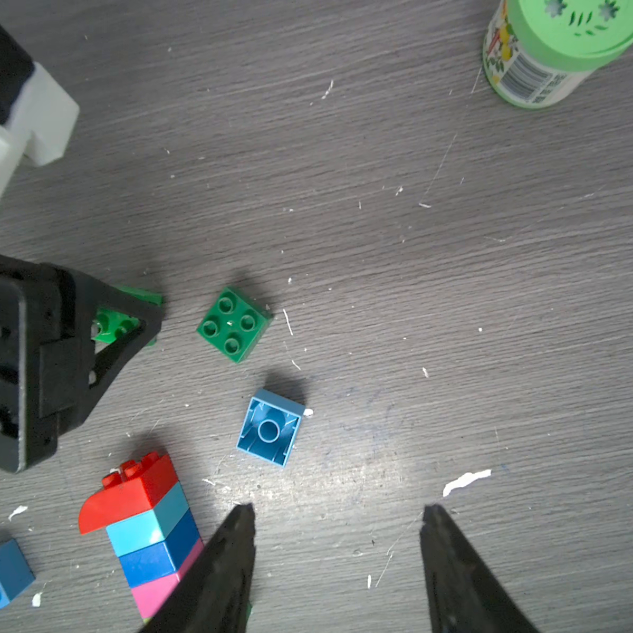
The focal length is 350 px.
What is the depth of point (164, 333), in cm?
23.4
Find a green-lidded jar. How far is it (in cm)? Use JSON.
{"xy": [548, 42], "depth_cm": 16.5}
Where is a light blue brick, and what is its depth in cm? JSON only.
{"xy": [136, 533], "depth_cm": 20.9}
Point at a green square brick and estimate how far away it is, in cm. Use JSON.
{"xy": [235, 322], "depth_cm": 21.1}
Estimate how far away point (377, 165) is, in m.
0.22
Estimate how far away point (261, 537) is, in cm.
23.9
